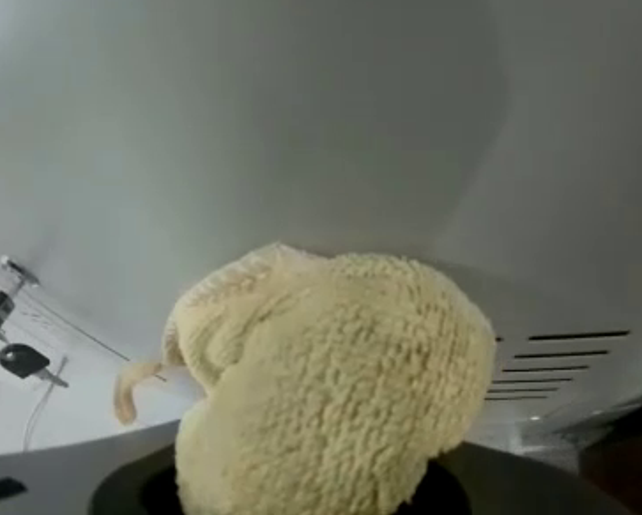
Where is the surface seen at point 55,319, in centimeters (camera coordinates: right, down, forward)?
(-16.4, 3.5, 11.6)

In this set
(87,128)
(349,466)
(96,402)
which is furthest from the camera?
(96,402)

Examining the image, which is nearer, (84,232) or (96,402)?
(84,232)

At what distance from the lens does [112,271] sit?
6.1cm

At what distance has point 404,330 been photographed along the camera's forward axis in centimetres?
6.5

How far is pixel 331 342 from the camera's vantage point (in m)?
0.063

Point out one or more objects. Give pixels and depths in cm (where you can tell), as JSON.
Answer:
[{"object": "door", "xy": [253, 69]}, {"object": "cloth", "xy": [326, 404], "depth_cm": 5.9}]

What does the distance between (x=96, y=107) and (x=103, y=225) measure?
28 millimetres

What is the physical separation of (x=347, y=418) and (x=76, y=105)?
0.266 ft

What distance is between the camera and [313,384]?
0.060 metres

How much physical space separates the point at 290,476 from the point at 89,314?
0.110 meters

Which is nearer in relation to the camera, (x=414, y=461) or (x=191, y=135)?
(x=191, y=135)

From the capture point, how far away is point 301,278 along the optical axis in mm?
70

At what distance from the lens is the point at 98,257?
0.056 meters

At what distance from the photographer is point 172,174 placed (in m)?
0.037

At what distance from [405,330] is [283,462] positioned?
0.044 m

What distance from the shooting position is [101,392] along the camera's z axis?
0.284 metres

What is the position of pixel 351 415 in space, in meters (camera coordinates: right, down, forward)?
(0.008, 0.038, 0.058)
